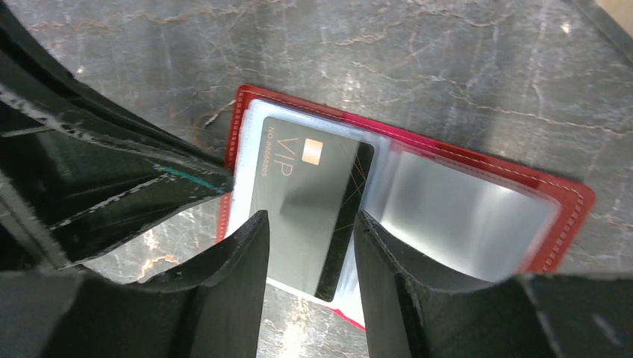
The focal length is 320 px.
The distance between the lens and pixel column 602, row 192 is 12 cm.
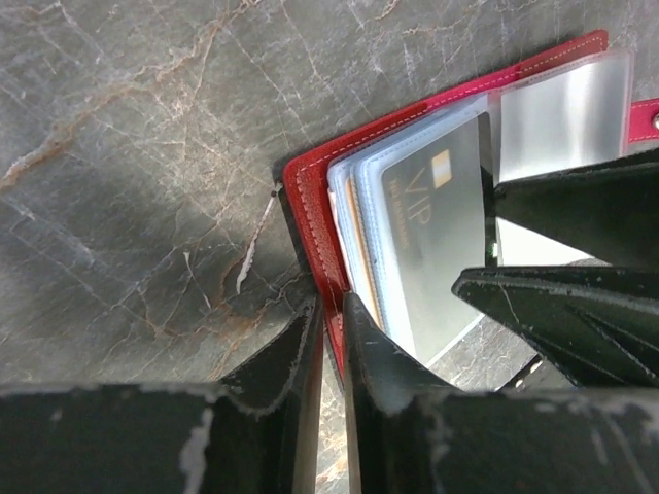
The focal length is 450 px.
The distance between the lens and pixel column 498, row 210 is 17 cm.
